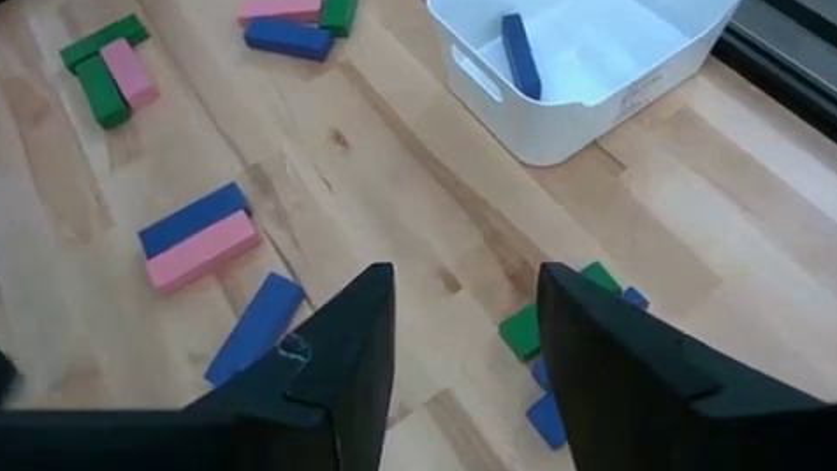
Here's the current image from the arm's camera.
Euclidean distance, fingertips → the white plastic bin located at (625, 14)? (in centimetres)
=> 42.8 centimetres
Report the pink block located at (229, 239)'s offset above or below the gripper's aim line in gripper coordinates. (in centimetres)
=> 10.9 centimetres down
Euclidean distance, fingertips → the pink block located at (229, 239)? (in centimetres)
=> 31.2 centimetres
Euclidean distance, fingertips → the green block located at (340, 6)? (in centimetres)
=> 43.5 centimetres
